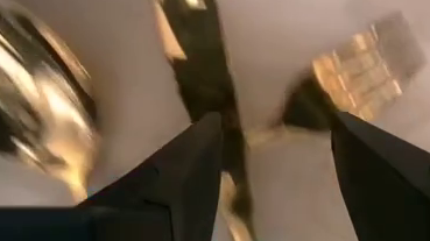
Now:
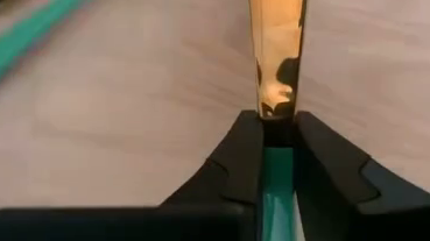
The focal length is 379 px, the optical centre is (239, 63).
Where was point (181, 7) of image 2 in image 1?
[309, 178]
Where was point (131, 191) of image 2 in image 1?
out of view
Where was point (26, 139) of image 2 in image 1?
out of view
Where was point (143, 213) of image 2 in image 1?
on the gripper
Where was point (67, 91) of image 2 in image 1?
out of view
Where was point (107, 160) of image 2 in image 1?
out of view
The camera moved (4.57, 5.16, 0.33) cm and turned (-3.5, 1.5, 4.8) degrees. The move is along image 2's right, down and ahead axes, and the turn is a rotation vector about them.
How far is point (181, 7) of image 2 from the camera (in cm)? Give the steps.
Same point in image 1: (309, 178)
Lens distortion: small
Without the rotation = (309, 178) rotated by (3.5, -1.5, -4.8) degrees = (306, 147)
Shift in y = 147 − 7 = 140 px
Pixels from centre = 147 − 63 = 84 px
Depth = (focal length × move down − pixels from centre × move ahead) / shift = (379 × 5.16 − 84 × 0.33) / 140 = (1955.64 − 27.72) / 140 = 1927.92 / 140 = 13.8 cm
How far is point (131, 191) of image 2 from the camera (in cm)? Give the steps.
Same point in image 1: out of view, so can't triangulate
Depth ≈ 14.3 cm
